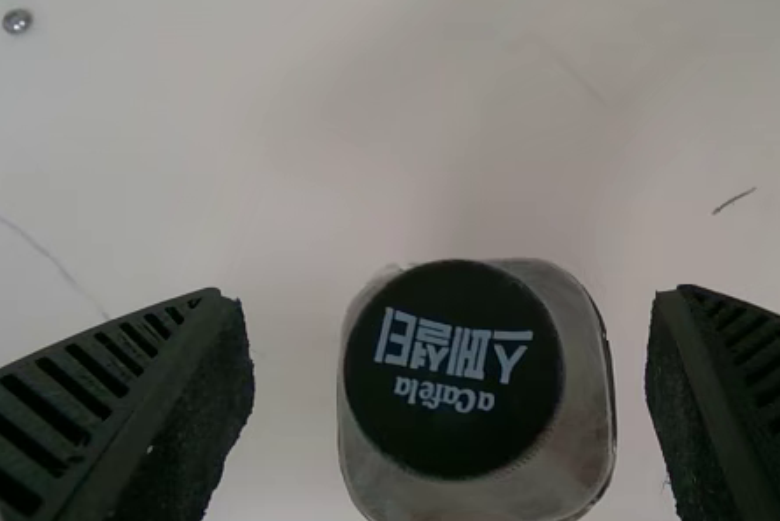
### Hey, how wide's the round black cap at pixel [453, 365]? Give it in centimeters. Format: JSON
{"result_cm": 3.7}

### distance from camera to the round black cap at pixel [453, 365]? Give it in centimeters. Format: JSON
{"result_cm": 11.7}

